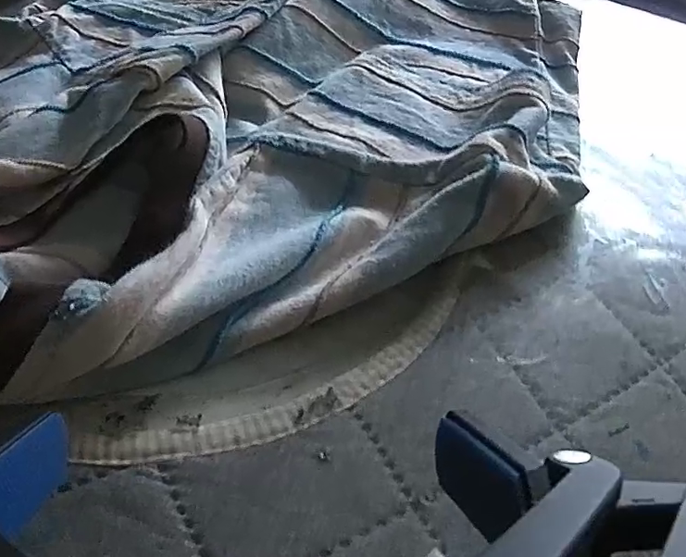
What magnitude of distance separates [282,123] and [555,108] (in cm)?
15.1

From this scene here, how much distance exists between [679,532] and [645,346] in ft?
0.608

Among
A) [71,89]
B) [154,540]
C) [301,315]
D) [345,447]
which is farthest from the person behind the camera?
[71,89]

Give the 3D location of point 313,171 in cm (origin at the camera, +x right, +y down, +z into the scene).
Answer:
(-1.2, -4.3, 27.9)

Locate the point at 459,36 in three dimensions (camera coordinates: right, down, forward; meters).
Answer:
(0.076, -0.149, 0.409)

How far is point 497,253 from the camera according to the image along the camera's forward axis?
0.889 ft

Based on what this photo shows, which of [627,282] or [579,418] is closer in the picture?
[579,418]

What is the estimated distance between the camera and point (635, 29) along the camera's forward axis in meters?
0.485

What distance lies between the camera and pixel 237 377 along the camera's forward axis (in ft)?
0.704

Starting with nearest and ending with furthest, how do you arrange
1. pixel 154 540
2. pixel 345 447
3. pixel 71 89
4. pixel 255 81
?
pixel 154 540 → pixel 345 447 → pixel 71 89 → pixel 255 81

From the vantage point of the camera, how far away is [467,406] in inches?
8.37

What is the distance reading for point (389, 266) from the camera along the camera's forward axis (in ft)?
0.788

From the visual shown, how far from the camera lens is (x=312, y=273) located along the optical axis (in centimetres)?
24.1

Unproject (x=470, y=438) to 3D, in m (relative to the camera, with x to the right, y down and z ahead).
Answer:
(0.024, 0.029, 0.122)

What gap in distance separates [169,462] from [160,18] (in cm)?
27.8

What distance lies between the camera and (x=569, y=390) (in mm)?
222

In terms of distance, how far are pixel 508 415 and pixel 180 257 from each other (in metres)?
0.115

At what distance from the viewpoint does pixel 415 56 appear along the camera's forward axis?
382 mm

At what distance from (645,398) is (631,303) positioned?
4.7 cm

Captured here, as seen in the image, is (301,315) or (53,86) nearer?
(301,315)

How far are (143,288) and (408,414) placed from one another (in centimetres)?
8.9

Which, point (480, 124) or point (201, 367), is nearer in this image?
point (201, 367)

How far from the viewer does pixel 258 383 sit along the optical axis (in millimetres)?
214
